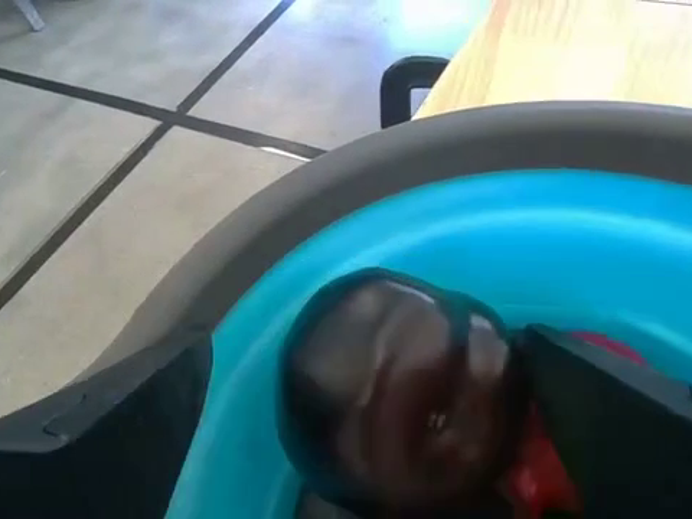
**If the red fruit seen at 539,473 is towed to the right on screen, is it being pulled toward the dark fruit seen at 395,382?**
no

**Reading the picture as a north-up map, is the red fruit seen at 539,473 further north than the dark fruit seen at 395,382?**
no

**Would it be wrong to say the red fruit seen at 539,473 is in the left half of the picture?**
yes

